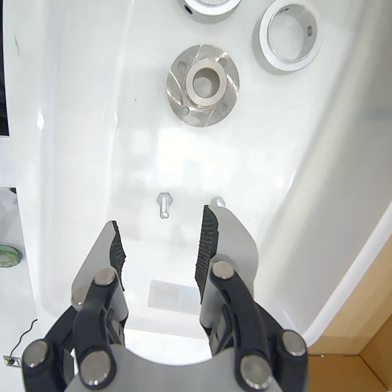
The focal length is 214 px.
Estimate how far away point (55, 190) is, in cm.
19.9
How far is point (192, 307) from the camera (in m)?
0.167
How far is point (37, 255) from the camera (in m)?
0.230
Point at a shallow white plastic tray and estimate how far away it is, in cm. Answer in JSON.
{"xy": [281, 176], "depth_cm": 19.8}
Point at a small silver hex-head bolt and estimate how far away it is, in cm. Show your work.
Location: (163, 204)
Endpoints: (164, 192), (164, 219)
Size in the image = 219 − 192 = 27 px
Actual size ≈ 2.5 cm
Depth = focal length × actual size / size in the image = 214 × 2.5 / 27 = 19.8 cm
